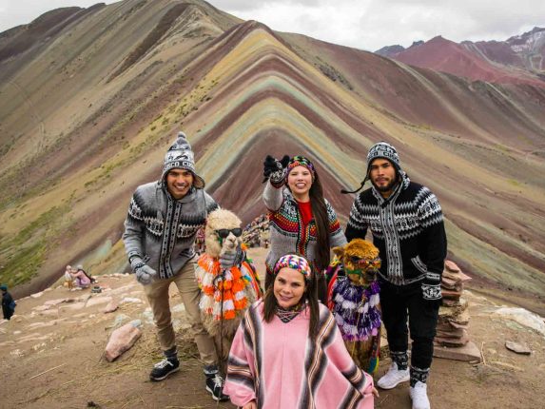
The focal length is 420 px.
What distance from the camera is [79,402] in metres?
3.63

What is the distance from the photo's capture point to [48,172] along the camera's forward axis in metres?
23.4

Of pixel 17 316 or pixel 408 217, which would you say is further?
pixel 17 316

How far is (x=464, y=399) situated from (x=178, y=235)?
269 centimetres

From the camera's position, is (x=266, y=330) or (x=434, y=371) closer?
(x=266, y=330)

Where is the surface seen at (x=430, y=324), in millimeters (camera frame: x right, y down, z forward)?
(1164, 887, 3092)

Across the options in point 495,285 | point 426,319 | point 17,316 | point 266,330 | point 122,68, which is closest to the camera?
point 266,330

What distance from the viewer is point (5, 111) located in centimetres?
4123

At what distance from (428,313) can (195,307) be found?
1769mm

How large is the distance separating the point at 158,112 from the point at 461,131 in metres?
25.6

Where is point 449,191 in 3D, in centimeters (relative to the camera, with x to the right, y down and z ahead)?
(620, -45, 1467)

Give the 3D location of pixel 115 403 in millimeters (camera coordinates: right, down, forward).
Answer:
(-1275, 1622, 3506)

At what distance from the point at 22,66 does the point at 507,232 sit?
55.7m

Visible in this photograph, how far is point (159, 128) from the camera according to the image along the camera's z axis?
18.4 m

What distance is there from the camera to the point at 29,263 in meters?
13.6

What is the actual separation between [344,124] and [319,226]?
12.5 meters

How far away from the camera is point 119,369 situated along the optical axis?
4.06m

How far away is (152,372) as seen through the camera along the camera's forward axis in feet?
12.1

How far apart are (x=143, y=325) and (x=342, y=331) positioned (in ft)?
9.01

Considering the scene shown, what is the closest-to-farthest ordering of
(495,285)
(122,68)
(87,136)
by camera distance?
(495,285), (87,136), (122,68)

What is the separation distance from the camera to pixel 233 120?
529 inches

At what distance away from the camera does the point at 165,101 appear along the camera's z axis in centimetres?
2218

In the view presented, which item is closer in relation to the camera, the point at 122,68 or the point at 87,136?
the point at 87,136
